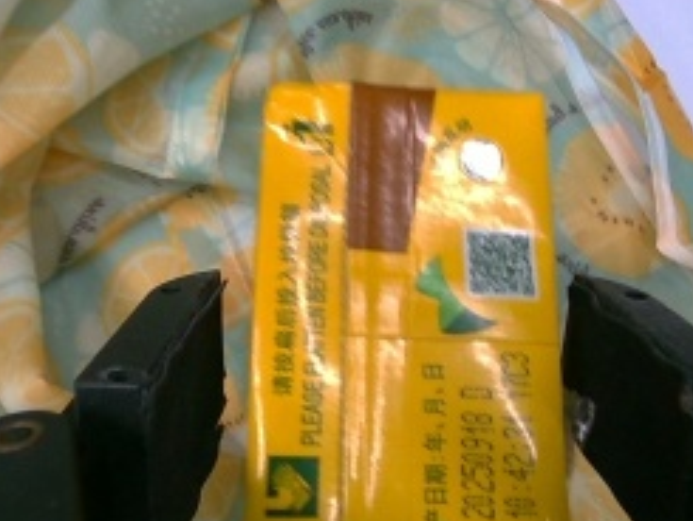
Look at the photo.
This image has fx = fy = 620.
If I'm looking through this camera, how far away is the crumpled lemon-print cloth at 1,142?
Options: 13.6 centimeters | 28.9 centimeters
13.6 centimeters
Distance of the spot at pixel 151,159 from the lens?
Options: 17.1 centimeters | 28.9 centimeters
17.1 centimeters
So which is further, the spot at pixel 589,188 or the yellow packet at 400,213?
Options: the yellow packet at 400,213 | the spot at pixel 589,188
the spot at pixel 589,188
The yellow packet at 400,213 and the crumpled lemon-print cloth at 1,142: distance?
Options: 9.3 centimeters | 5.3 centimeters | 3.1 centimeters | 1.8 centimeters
9.3 centimeters
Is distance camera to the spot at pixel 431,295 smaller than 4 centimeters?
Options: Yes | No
No
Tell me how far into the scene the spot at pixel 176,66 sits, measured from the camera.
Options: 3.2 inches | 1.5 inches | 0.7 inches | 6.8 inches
6.8 inches
